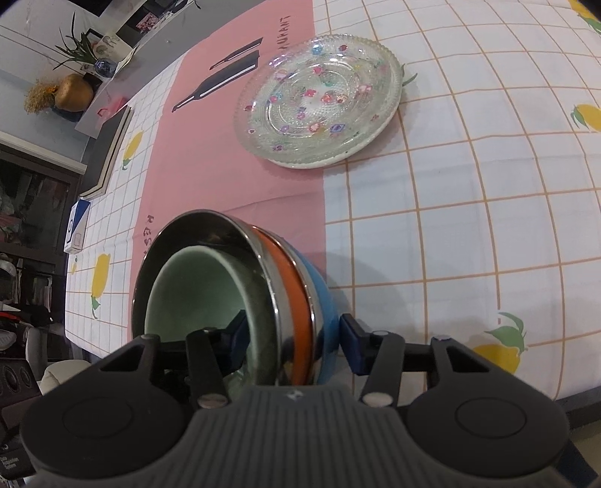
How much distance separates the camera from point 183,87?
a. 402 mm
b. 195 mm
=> a.
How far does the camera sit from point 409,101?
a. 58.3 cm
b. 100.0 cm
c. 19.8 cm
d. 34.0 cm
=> c.
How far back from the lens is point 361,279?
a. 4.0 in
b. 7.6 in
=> b.
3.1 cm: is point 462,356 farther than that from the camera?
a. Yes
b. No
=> a.
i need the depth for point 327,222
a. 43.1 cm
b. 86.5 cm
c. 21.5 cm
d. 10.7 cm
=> c.
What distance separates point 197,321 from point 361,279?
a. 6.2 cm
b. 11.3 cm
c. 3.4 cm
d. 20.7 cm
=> b.
